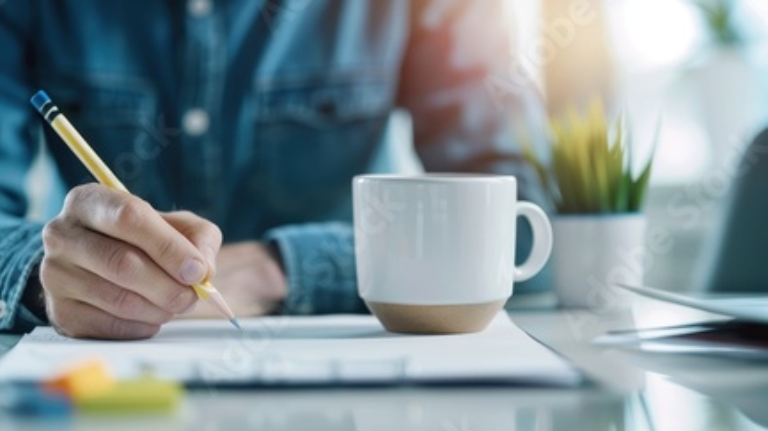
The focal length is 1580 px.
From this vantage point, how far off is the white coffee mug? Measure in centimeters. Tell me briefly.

Looks like 86.2 cm.

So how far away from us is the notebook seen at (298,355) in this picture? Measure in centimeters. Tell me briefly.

I'd estimate 78.7 cm.

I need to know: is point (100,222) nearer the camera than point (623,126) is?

Yep

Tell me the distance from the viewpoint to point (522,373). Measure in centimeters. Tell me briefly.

That's 73.7 cm.

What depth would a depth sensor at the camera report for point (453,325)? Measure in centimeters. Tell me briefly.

Close to 86.2 cm.

